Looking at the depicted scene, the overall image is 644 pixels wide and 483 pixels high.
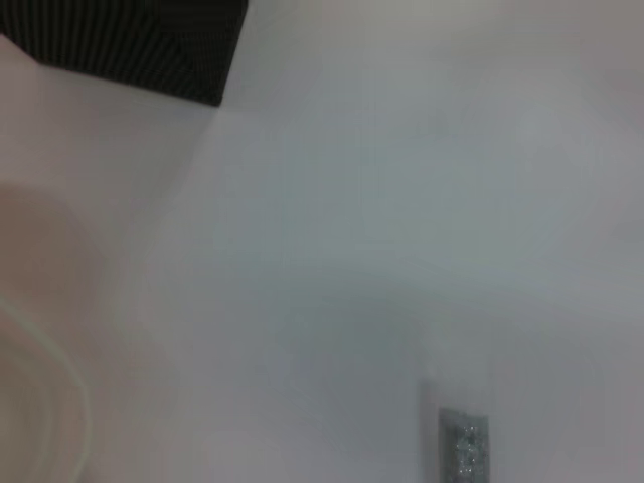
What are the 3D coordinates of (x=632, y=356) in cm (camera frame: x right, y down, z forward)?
(9.9, 3.5, 19.3)

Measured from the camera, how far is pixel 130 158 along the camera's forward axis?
0.216m

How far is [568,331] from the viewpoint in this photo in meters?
0.196

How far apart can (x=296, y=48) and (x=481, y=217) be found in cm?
8.7

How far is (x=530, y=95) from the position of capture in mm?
207

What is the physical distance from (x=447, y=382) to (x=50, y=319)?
13.4 cm

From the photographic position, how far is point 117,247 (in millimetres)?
212

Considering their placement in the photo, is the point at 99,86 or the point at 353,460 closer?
the point at 353,460

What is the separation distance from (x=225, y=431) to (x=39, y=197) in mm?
104

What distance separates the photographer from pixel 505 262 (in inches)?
7.89

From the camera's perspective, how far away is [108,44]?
0.593 ft

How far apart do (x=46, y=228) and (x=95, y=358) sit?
0.159 ft

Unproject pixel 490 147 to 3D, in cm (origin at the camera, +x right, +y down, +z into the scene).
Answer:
(5.8, -3.2, 20.6)

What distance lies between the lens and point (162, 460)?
0.662 feet

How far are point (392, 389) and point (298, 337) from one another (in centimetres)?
3.5

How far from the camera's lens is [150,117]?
217 millimetres

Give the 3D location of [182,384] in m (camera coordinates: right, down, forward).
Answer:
(-0.044, 0.047, 0.204)

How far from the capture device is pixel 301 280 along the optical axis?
20.5 cm

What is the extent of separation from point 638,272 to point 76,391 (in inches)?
7.34
